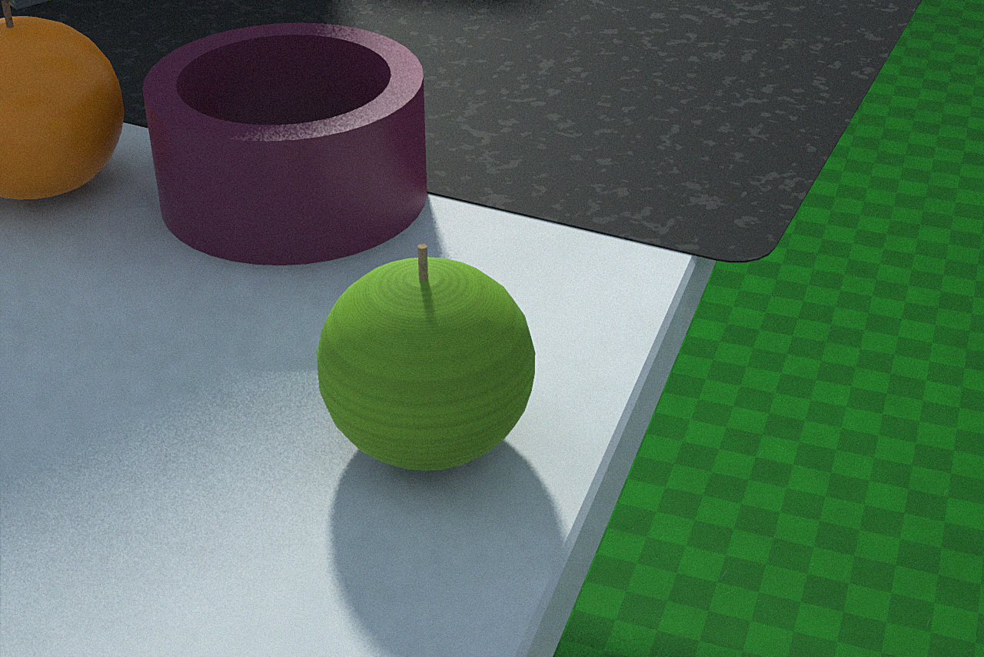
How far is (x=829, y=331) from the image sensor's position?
190.6 cm

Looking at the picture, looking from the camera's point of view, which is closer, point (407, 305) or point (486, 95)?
point (407, 305)

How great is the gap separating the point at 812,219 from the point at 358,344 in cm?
184.9

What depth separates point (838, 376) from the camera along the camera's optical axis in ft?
5.981

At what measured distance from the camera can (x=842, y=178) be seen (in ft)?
7.396

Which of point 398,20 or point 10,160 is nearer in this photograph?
point 10,160

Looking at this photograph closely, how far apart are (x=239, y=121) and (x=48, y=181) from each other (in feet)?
0.256

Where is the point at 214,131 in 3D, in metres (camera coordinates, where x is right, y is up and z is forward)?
(-0.092, 0.065, 0.477)

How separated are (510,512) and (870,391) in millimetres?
1478

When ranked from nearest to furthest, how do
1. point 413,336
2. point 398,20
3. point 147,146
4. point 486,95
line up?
point 413,336
point 147,146
point 486,95
point 398,20

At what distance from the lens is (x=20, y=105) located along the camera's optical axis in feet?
1.631

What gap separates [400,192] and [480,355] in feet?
0.473

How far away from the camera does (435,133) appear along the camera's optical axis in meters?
0.581

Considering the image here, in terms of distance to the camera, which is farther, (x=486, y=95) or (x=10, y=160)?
(x=486, y=95)

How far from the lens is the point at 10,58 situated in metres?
0.499

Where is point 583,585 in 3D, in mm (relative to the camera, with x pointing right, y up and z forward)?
(96, -271, 1518)

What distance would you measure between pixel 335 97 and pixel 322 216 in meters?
0.082

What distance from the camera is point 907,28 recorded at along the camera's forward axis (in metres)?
2.742

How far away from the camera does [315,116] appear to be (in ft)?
1.845

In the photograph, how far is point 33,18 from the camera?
522mm

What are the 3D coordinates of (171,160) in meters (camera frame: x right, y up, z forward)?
(-0.110, 0.058, 0.493)

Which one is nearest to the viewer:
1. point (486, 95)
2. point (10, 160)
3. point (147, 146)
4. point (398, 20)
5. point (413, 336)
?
point (413, 336)

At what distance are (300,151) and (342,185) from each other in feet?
0.068
